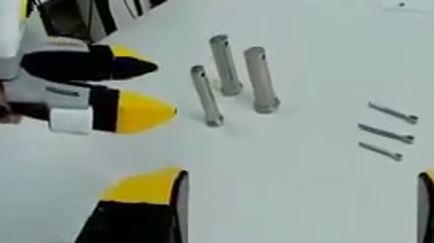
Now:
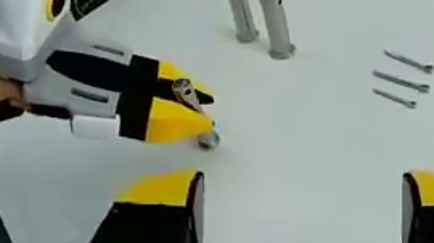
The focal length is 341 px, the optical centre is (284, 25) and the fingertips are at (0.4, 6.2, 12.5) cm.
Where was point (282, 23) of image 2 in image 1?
[265, 77]
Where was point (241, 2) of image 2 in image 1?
[225, 55]
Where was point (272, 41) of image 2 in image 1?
[256, 94]
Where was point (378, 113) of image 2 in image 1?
[364, 168]
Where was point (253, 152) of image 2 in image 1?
[238, 205]
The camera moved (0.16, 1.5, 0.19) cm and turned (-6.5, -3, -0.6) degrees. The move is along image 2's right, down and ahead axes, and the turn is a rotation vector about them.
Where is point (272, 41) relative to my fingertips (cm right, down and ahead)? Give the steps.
Match in image 1: (256, 94)
Lens distortion: too large to triangulate
Depth by eye ≈ 32.6 cm
Right of the camera = (x - centre x) * depth / focal length = (272 - 284) * 32.6 / 341 = -1.1 cm
Down from the camera = (y - centre y) * depth / focal length = (41 - 25) * 32.6 / 341 = 1.5 cm
From the fingertips = (right, down, depth) - fingertips = (-1.1, 1.5, 32.6) - (0.4, 6.2, 12.5) = (-1.5, -4.7, 20.1) cm
Between the fingers? no
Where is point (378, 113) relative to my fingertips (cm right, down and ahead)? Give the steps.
Match in image 1: (364, 168)
Lens distortion: too large to triangulate
Depth by eye ≈ 24.8 cm
Right of the camera ≈ 7.2 cm
Down from the camera ≈ 6.8 cm
From the fingertips = (right, down, depth) - fingertips = (7.2, 6.8, 24.8) - (0.4, 6.2, 12.5) = (6.8, 0.6, 12.3) cm
Between the fingers? no
